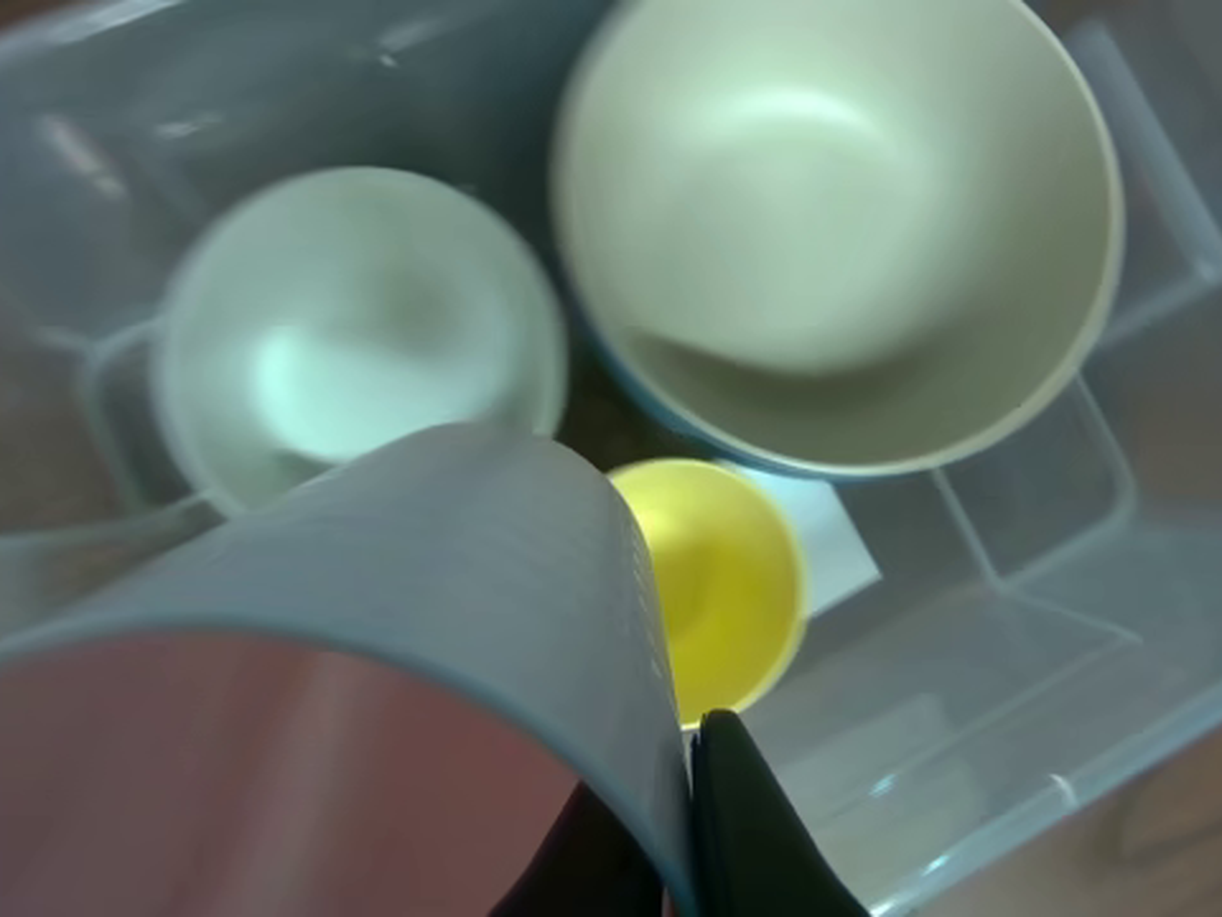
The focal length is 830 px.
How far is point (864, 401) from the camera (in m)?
0.287
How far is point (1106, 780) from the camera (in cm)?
19.3
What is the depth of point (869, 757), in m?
0.322
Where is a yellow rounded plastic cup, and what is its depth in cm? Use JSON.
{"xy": [724, 556], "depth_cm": 26.8}
